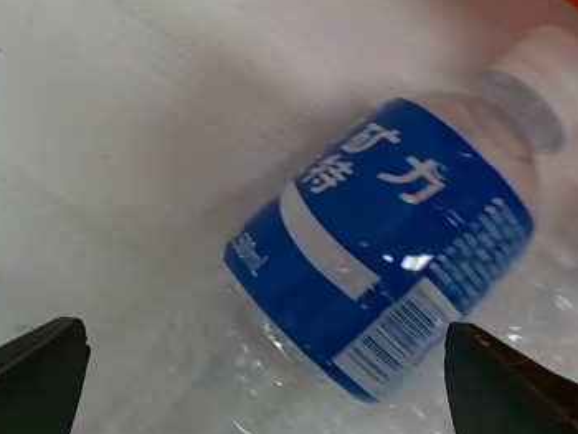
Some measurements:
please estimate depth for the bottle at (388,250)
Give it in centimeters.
16.9cm
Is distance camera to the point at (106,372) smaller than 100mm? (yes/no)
no
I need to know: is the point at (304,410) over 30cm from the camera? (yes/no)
no
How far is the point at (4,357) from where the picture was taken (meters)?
0.114m
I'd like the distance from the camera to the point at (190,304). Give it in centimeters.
22.3cm
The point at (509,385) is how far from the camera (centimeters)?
10.5cm
